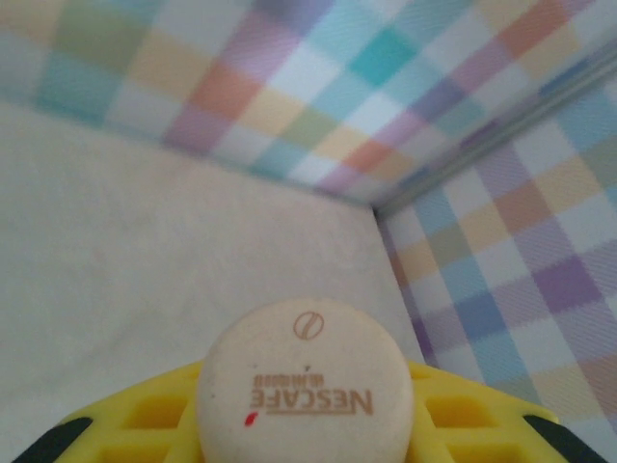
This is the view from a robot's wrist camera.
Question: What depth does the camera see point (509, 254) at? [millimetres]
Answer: 788

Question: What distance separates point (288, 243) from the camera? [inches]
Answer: 27.3

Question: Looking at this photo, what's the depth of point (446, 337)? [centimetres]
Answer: 85.8

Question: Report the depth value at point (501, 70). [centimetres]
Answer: 66.6

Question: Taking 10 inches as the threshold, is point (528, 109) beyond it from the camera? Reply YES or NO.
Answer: YES

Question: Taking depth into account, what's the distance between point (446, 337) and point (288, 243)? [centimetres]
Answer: 44.6

